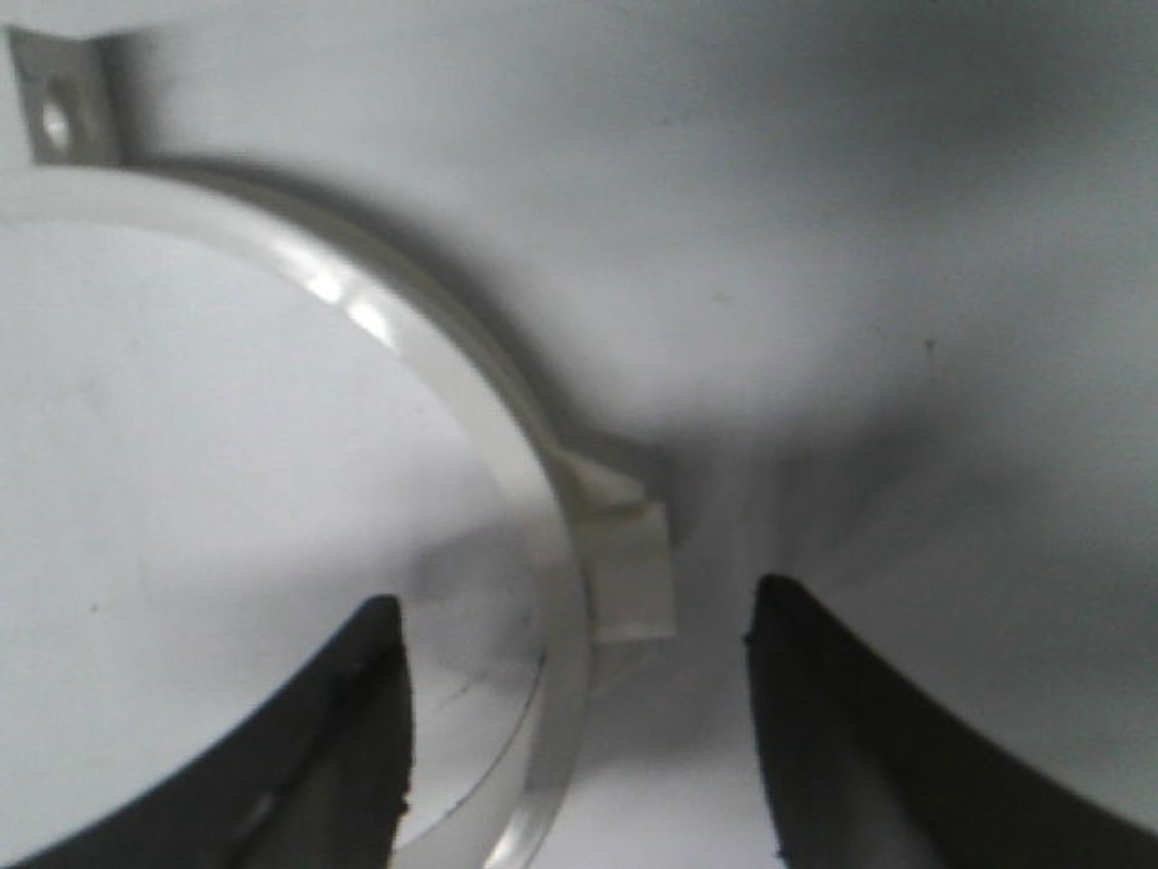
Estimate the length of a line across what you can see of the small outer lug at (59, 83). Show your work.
Actual span ≈ 1.7 cm
Opposite edges: (59, 38), (59, 163)
Span in pixels = 163 − 38 = 125 px
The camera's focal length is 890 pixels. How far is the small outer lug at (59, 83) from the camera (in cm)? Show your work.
Depth = focal length × actual span / span in pixels = 890 × 1.7 / 125 = 12.1 cm
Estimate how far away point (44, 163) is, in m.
0.11
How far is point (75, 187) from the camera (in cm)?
10.8
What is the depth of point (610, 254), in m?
0.13
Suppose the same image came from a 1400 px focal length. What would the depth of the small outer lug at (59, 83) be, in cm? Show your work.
Depth = focal length × actual span / span in pixels = 1400 × 1.7 / 125 = 19.0 cm
